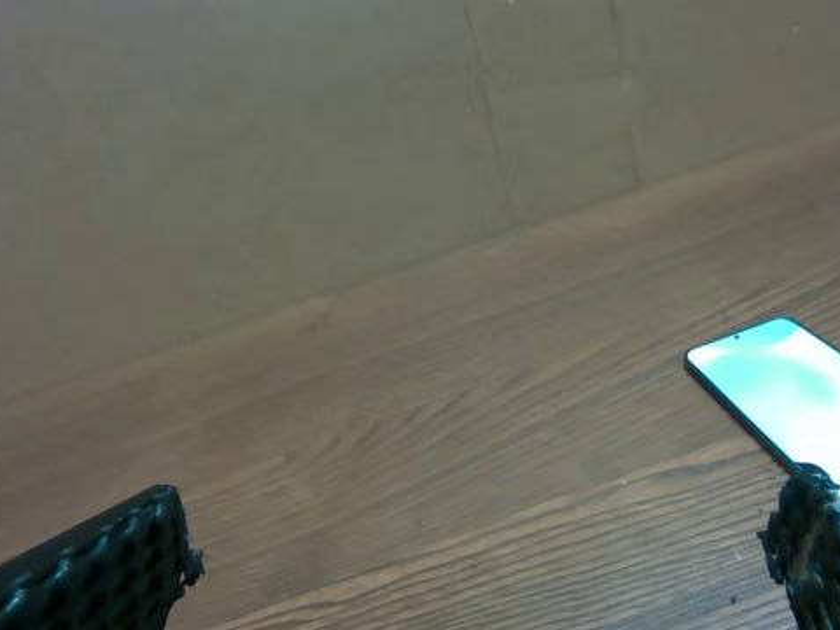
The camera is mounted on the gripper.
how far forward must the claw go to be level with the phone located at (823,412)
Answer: Projected onto the approach axis, the distance from the fingertips to the phone located at (823,412) comes to 17.1 centimeters.
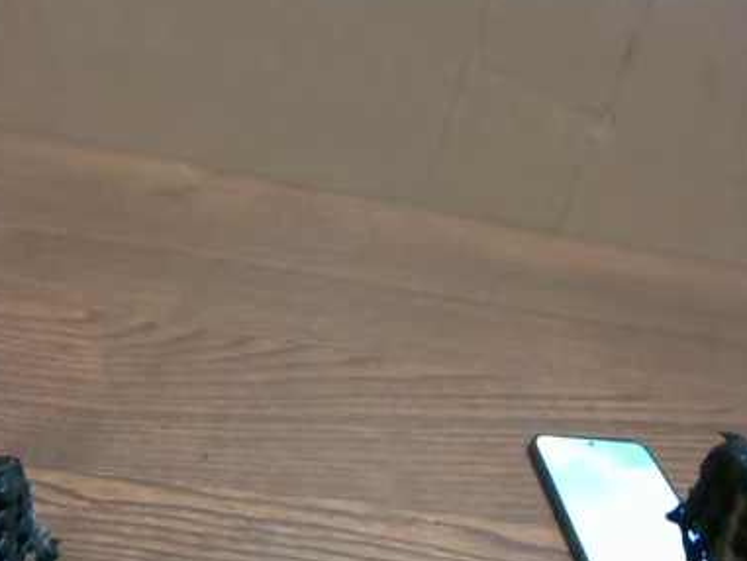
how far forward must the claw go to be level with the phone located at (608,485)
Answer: Projected onto the approach axis, the distance from the fingertips to the phone located at (608,485) comes to 18.6 centimeters.
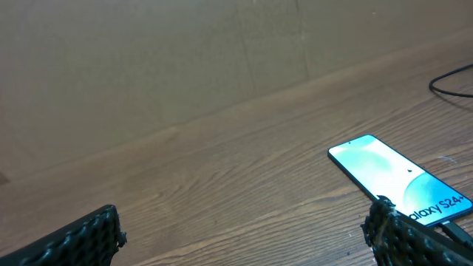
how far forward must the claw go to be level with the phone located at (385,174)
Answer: Projected onto the approach axis, the distance from the fingertips to the phone located at (385,174) comes to 17.2 centimeters.
